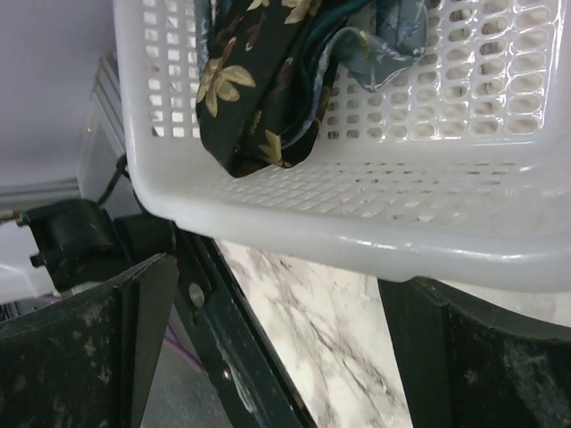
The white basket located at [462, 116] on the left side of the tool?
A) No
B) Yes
A
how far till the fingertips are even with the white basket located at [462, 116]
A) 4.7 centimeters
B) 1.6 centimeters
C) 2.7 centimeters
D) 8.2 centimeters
D
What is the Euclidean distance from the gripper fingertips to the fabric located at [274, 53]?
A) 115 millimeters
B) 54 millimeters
A
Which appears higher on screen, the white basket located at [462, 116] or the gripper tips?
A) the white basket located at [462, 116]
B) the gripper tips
A
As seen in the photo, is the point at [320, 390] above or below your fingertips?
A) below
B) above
A
